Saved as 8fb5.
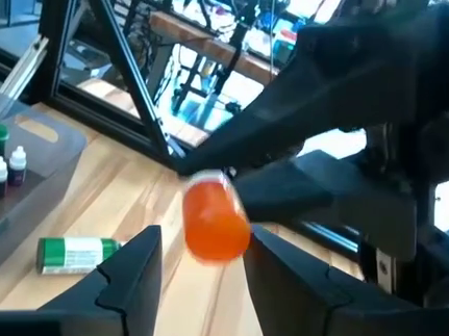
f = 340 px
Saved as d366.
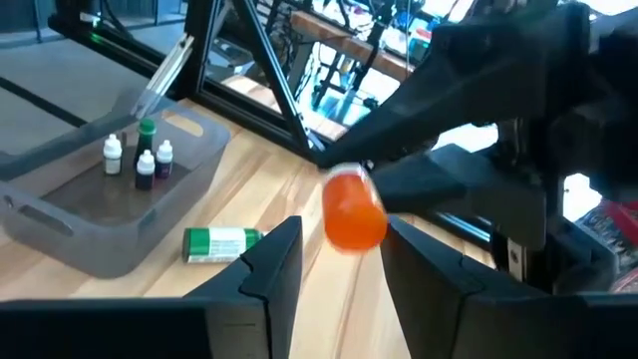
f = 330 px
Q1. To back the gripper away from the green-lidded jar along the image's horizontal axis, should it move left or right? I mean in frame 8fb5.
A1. right

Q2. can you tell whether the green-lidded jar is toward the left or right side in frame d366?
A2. left

